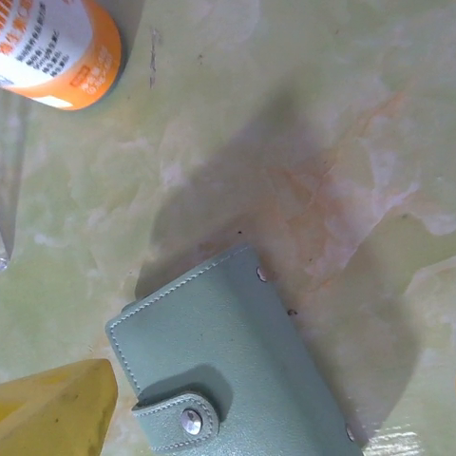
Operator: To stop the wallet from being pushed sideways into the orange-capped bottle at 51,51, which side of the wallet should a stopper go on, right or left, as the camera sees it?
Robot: left
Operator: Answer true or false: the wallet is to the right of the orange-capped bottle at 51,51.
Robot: true
